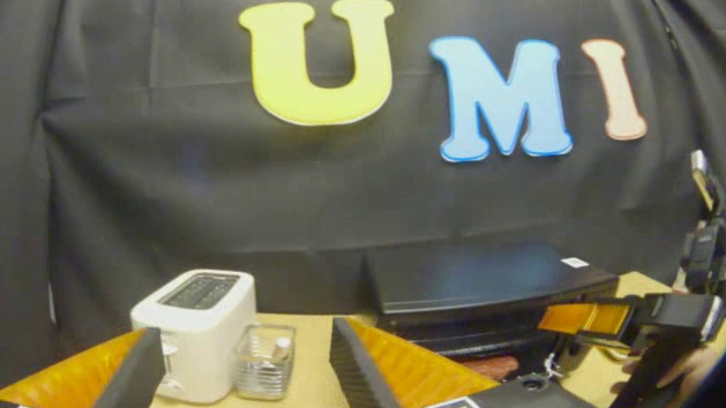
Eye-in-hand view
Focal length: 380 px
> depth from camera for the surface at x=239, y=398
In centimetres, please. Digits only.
48.5
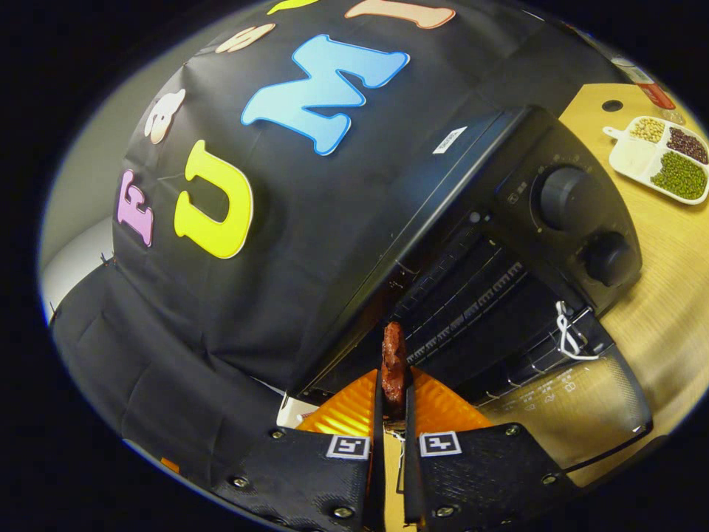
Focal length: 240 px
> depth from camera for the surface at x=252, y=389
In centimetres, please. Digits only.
81.4
